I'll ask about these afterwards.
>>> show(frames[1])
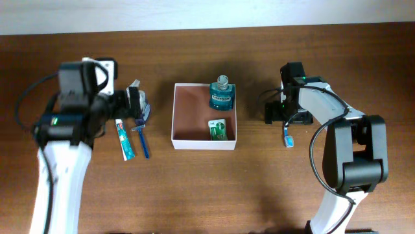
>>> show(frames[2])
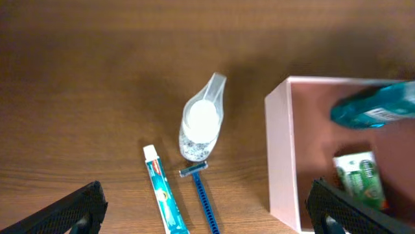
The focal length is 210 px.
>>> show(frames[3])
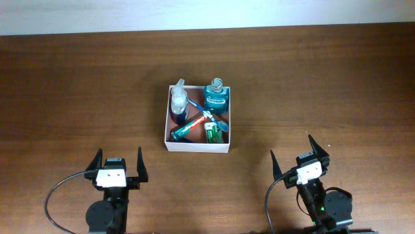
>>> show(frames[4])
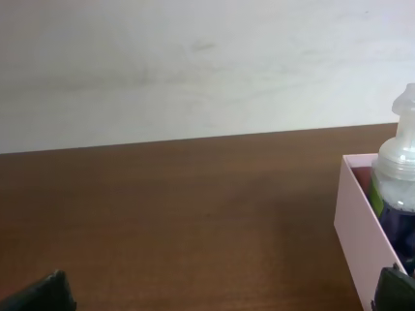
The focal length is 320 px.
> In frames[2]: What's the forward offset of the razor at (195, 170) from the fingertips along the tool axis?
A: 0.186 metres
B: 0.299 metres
A
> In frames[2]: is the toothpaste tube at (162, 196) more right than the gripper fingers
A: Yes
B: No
B
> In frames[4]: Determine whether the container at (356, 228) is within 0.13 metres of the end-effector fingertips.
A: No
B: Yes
A
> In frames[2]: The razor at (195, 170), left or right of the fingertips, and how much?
0.019 metres left
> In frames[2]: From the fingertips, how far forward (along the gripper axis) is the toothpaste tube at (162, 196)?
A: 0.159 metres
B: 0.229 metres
A
